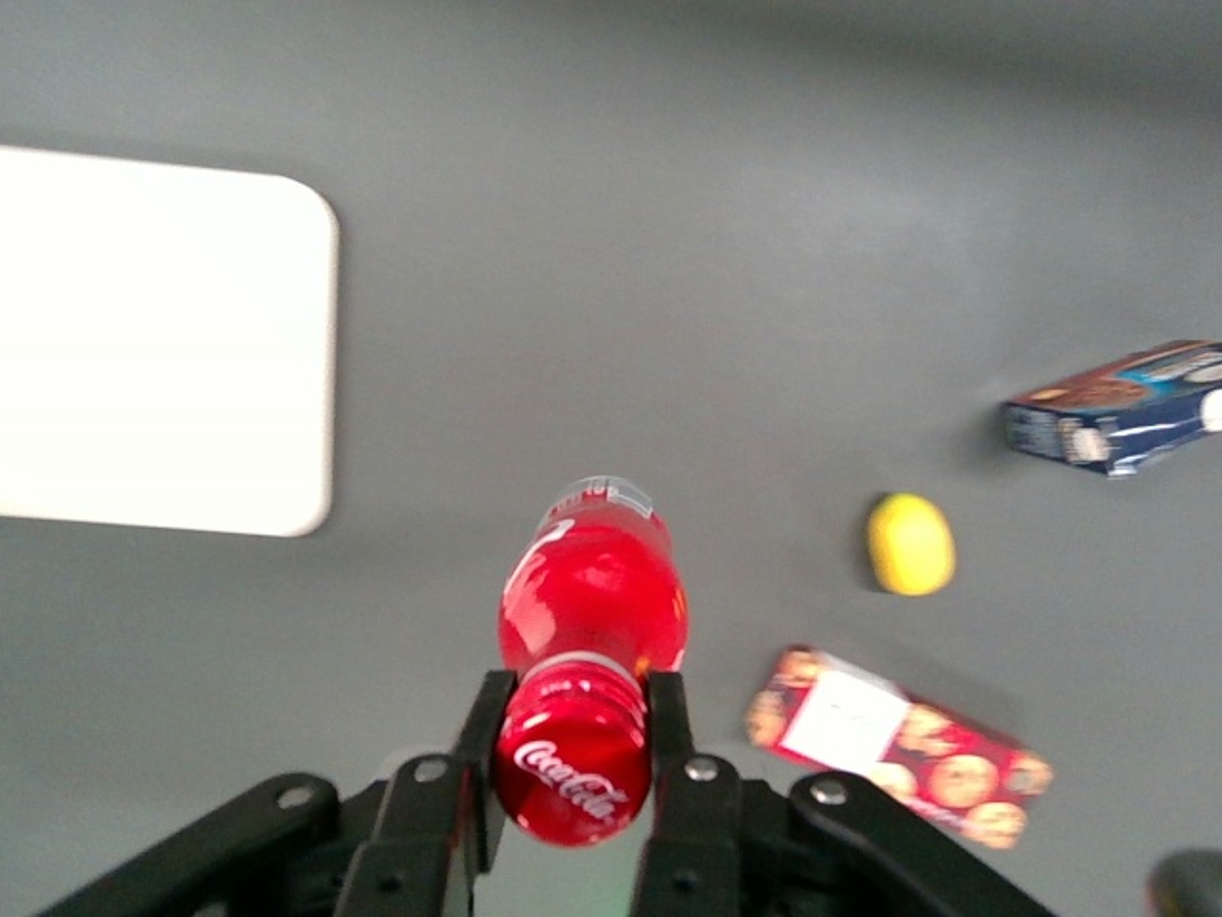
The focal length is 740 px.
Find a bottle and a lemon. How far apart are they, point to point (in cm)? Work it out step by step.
Bottle: at (587, 667), depth ~ 14.1 cm
Lemon: at (911, 545), depth ~ 56.4 cm
Gap in the image plane ~ 23.2 cm
Depth gap = 56.4 - 14.1 = 42.3 cm
Distance = sqrt(gap in the image plane**2 + depth gap**2) = sqrt(23.2**2 + 42.3**2) = 48.2 cm
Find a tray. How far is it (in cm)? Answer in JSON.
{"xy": [163, 344], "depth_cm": 54.3}
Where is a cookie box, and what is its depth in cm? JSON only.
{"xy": [900, 749], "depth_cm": 59.7}
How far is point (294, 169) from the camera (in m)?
0.53
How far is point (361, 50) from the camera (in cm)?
52.0
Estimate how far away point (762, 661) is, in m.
0.62
